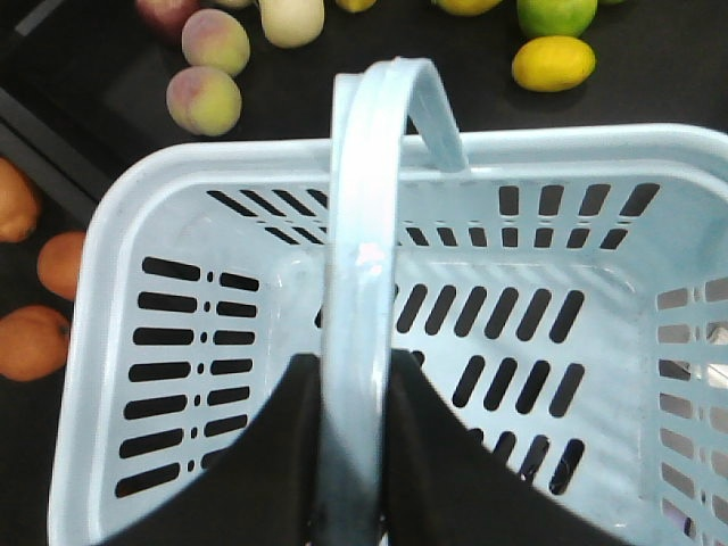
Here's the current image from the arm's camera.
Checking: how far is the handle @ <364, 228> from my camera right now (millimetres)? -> 111
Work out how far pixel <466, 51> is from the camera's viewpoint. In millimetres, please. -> 641
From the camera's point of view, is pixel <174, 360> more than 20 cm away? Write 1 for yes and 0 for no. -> 1
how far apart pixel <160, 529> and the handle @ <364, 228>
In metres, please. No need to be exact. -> 0.07
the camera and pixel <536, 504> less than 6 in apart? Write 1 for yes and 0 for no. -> 1
